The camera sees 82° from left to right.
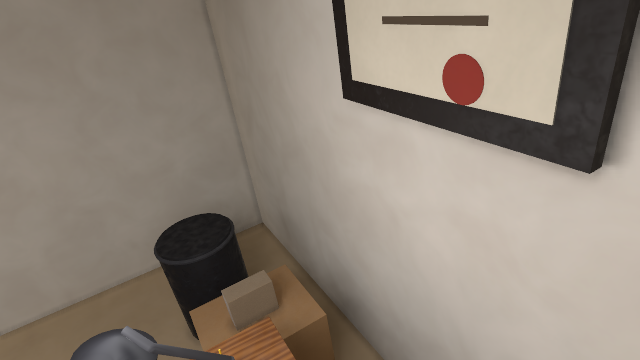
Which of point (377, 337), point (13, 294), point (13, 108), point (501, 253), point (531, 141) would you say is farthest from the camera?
point (13, 294)

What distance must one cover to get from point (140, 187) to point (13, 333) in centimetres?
134.7

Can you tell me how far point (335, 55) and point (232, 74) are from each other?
1429 mm

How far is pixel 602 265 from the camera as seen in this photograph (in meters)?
0.795

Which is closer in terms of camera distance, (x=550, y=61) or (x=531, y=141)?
(x=550, y=61)

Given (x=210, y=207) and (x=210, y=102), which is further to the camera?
(x=210, y=207)

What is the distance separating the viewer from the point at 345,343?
219.1 centimetres

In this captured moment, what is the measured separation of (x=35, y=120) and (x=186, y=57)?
3.351ft

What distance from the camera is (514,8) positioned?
0.708 meters

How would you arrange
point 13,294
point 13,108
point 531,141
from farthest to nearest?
point 13,294
point 13,108
point 531,141

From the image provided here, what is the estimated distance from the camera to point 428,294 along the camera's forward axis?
1432mm

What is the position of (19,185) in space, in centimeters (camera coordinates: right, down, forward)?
(-194.5, 3.6, 240.1)

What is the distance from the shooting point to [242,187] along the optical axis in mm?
3226

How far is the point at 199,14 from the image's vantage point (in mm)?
2588

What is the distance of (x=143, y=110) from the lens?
8.591 ft

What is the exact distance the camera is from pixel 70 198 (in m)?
2.577

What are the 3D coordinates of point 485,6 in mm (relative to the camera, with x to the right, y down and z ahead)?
(338, -354, 757)

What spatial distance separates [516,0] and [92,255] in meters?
3.079

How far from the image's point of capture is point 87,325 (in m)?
2.619

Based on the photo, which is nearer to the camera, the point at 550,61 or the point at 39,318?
the point at 550,61

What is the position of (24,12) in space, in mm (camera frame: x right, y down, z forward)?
(-1695, -961, 2127)

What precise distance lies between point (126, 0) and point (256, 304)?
2050 millimetres

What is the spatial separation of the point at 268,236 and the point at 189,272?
4.011 feet
